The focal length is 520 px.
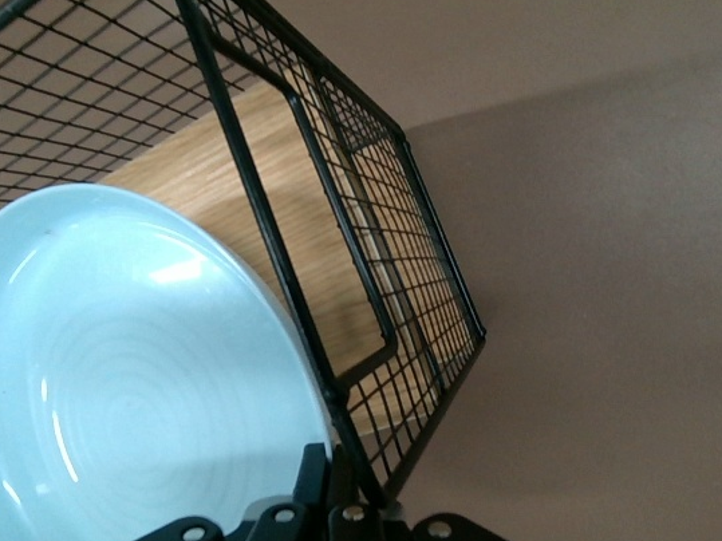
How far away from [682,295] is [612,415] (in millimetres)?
87

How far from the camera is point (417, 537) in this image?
4.19 inches

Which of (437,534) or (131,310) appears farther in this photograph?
(131,310)

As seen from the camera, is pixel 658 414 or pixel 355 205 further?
pixel 658 414

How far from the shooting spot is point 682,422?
314 mm

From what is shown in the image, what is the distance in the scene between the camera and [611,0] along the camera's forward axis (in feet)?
1.046

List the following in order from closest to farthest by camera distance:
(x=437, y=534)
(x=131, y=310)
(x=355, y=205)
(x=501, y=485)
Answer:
(x=437, y=534) < (x=131, y=310) < (x=355, y=205) < (x=501, y=485)

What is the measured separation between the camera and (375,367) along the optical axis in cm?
15.5

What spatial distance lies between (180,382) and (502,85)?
0.903 feet

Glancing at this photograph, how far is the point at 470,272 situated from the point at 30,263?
0.255 meters

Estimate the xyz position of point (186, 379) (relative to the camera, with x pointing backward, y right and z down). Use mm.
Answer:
(-188, -63, 40)

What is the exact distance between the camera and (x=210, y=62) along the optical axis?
0.143 meters

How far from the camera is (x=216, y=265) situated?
174 mm

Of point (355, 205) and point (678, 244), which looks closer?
point (355, 205)

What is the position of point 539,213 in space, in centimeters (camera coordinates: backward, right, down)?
(-33.9, 11.7, -3.7)

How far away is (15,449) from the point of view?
0.710 ft

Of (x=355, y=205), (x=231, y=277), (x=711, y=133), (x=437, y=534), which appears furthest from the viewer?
(x=711, y=133)

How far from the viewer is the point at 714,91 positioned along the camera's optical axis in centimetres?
30.2

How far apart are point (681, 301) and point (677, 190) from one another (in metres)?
0.068

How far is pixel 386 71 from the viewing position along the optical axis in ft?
1.212

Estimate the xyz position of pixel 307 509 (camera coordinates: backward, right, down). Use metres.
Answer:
(-0.118, -0.012, 0.055)

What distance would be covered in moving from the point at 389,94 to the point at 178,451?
0.275 metres

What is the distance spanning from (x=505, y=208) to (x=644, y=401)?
0.496 feet
